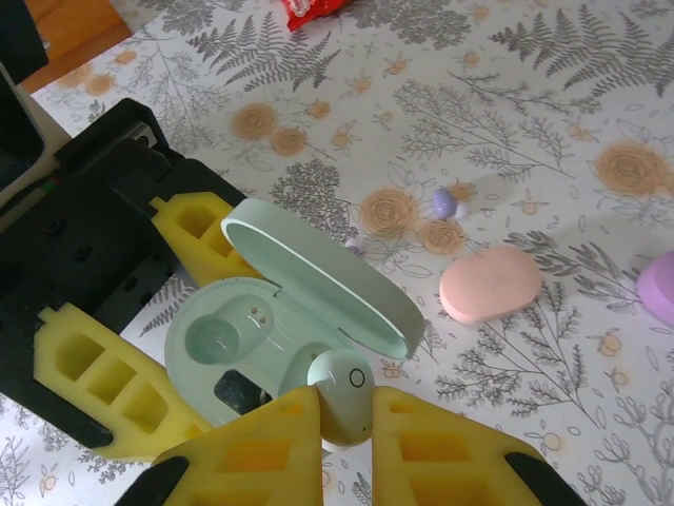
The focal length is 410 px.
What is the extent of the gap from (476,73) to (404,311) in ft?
1.030

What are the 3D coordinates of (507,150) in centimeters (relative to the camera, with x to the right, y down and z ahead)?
(12.5, -7.7, 30.7)

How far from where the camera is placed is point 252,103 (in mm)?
362

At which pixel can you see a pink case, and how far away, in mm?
[490,285], 240 mm

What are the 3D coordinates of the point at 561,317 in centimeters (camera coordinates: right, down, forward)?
(13.8, 4.0, 25.3)

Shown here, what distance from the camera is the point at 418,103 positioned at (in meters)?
0.337

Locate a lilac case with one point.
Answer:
(660, 288)

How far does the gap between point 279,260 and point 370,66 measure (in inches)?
11.70

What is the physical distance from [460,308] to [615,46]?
0.271 meters

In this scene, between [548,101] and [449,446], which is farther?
[548,101]

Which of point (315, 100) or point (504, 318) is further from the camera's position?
point (315, 100)

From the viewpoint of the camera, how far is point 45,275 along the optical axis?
0.409ft

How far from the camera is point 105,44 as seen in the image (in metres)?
0.417

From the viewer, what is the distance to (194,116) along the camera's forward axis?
0.366 meters

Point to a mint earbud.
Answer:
(342, 394)

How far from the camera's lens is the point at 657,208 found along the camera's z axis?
10.76 inches

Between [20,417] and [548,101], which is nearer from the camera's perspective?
[20,417]

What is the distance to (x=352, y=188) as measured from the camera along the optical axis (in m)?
0.312

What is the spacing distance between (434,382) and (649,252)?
0.163 metres

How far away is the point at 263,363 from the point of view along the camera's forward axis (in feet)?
0.371

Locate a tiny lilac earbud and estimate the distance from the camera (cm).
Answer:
(443, 201), 28.1 cm
